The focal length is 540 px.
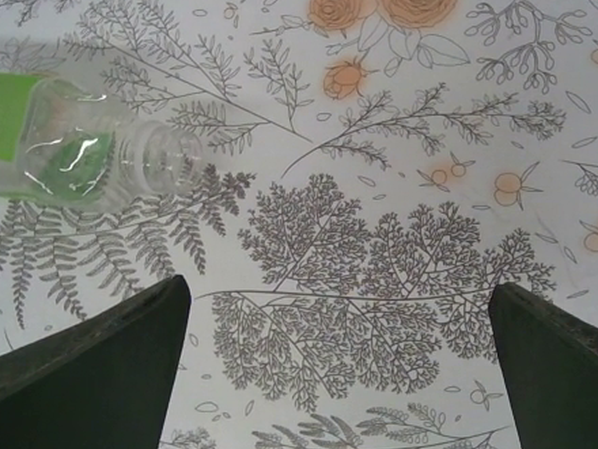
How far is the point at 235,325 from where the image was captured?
0.26m

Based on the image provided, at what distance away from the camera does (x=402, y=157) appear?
0.804 feet

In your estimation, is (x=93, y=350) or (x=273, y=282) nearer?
(x=93, y=350)

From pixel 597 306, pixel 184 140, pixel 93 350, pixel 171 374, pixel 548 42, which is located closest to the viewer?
pixel 93 350

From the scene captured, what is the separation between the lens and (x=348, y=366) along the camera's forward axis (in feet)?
0.78

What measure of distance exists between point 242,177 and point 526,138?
13.5cm

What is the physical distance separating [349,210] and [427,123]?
54 millimetres

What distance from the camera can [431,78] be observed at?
246mm

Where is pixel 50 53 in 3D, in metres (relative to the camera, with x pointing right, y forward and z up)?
(-0.138, 0.309, 0.095)

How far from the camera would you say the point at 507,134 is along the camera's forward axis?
0.765ft

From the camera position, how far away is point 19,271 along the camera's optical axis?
29.4 centimetres

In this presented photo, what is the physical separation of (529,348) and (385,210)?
0.439ft

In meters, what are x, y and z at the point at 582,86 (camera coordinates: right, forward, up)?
(0.126, 0.227, 0.061)

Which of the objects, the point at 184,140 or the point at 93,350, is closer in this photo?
the point at 93,350

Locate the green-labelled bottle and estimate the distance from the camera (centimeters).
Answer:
[29,144], 23.3 centimeters

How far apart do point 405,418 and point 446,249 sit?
2.97 inches

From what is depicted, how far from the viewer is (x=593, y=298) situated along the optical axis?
21.4 centimetres

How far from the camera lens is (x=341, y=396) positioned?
0.780 ft
